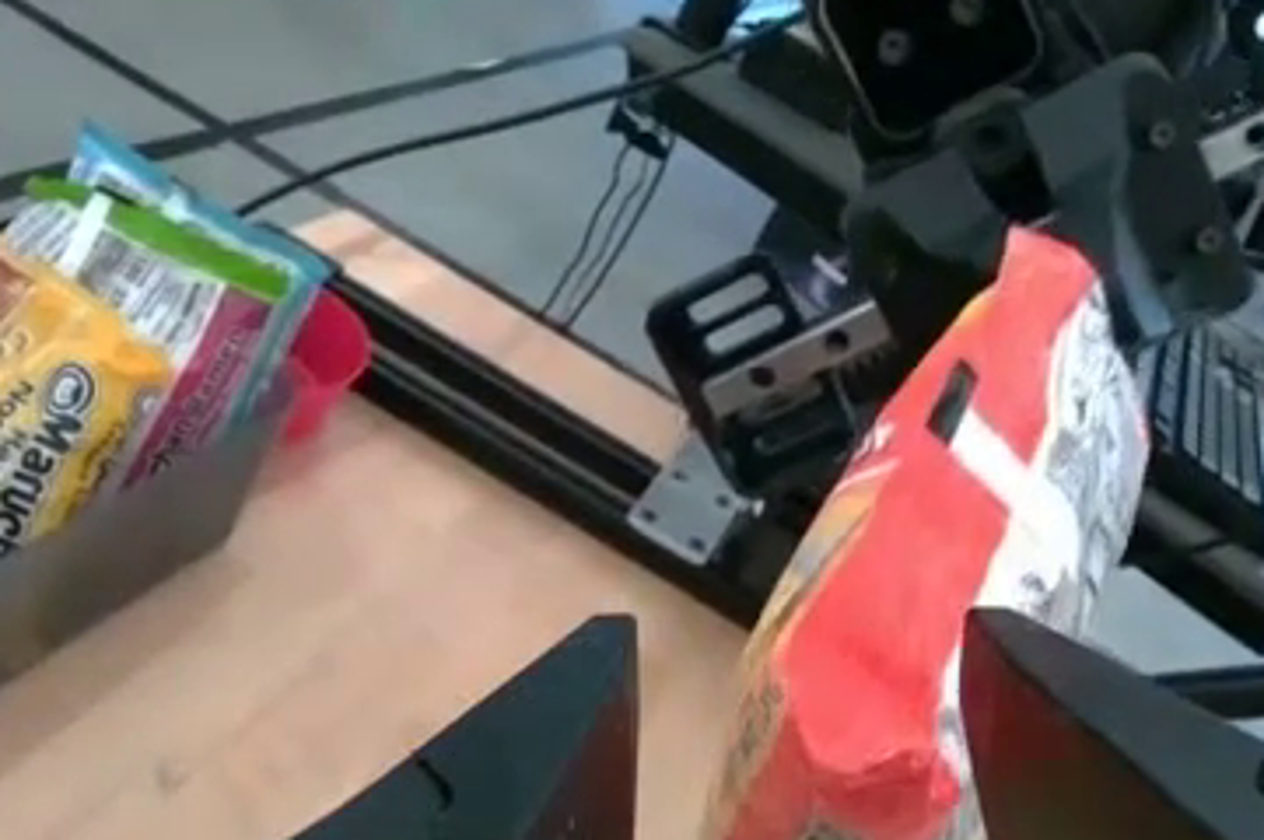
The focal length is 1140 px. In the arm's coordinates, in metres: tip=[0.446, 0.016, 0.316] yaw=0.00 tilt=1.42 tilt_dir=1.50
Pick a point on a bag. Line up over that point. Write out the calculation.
Bag: at (908, 649)
Going straight down, the gripper lands at: (770, 679)
Error right in the picture: about 0.012 m
Error up in the picture: about 0.004 m
Picture right, in the arm's axes = (cos(yaw), sin(yaw)) = (cos(0.00), sin(0.00)) = (1.000, 0.000)
Picture up, in the arm's axes = (-sin(yaw), cos(yaw)) = (0.000, 1.000)
Move = error right * picture right + error up * picture up = 0.012 * (1.000, 0.000) + 0.004 * (0.000, 1.000) = (0.012, 0.004) m
Goal = tip + move = (0.446, 0.016) + (0.012, 0.004) = (0.458, 0.020) m
Distance to move = sqrt(0.012^2 + 0.004^2) = 0.013 m
Lined up already (within 0.02 m)? 0.013 < 0.02, so yes
